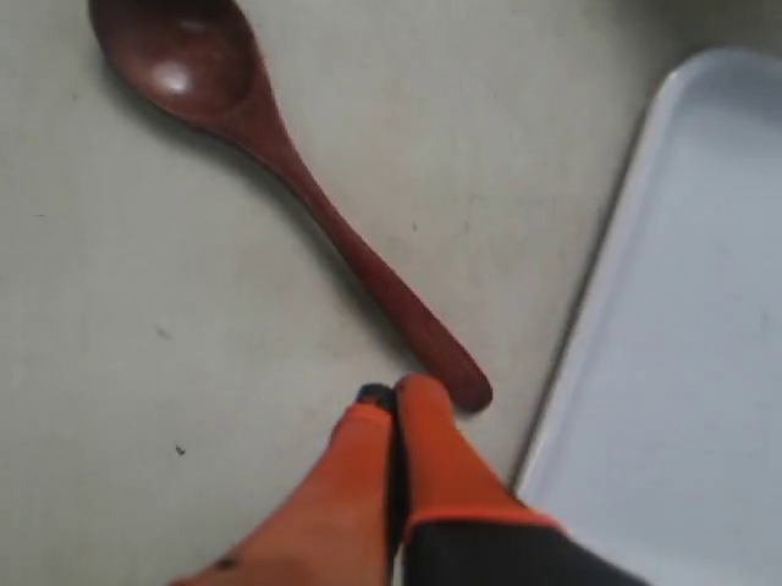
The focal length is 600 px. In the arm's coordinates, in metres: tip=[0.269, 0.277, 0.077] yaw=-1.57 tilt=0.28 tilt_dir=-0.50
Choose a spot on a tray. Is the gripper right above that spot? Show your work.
Tray: pixel (683, 353)
Spot straight below the gripper: (355, 340)
Gap right in the picture ~ 0.120 m
Gap up in the picture ~ -0.007 m
Picture right, in the arm's axes = (cos(yaw), sin(yaw)) = (cos(-1.57), sin(-1.57)) = (0.001, -1.000)
Picture up, in the arm's axes = (-sin(yaw), cos(yaw)) = (1.000, 0.001)
Move = gap right * picture right + gap up * picture up = 0.120 * (0.001, -1.000) + (-0.007) * (1.000, 0.001) = (-0.007, -0.120) m
Goal = tip + move = (0.269, 0.277) + (-0.007, -0.120) = (0.262, 0.157) m
Length of the move = sqrt((-0.007)**2 + (-0.120)**2) = 0.120 m
Lined up (within 0.02 m)? 0.120 >= 0.02, so no
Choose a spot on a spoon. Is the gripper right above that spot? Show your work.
Spoon: pixel (306, 194)
Spot straight below the gripper: (355, 340)
Gap right in the picture ~ -0.017 m
Gap up in the picture ~ 0.048 m
Picture right, in the arm's axes = (cos(yaw), sin(yaw)) = (cos(-1.57), sin(-1.57)) = (0.001, -1.000)
Picture up, in the arm's axes = (-sin(yaw), cos(yaw)) = (1.000, 0.001)
Move = gap right * picture right + gap up * picture up = -0.017 * (0.001, -1.000) + 0.048 * (1.000, 0.001) = (0.048, 0.017) m
Goal = tip + move = (0.269, 0.277) + (0.048, 0.017) = (0.317, 0.294) m
Length of the move = sqrt(0.048**2 + 0.017**2) = 0.051 m
Lined up (within 0.02 m)? 0.051 >= 0.02, so no
